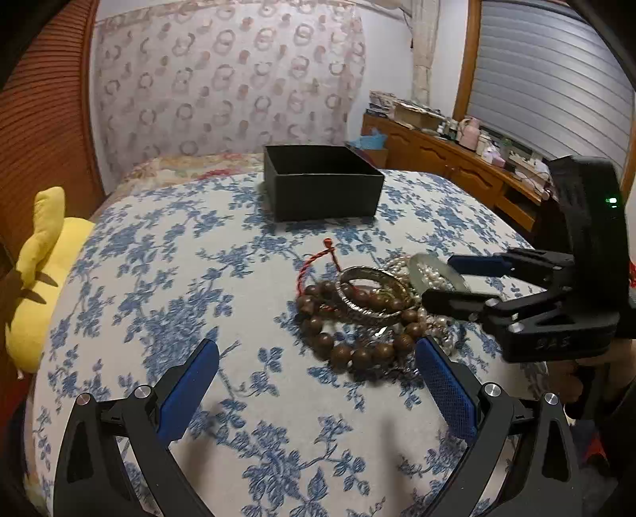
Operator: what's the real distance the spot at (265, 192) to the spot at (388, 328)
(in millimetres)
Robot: 253 millimetres
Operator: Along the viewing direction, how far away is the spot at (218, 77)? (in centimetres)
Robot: 134.8 centimetres
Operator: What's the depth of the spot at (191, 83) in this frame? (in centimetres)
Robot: 128.5 centimetres
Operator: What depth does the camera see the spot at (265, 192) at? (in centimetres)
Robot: 32.3 centimetres
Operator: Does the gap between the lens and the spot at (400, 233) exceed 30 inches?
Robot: No
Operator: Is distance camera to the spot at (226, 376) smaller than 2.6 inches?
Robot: No
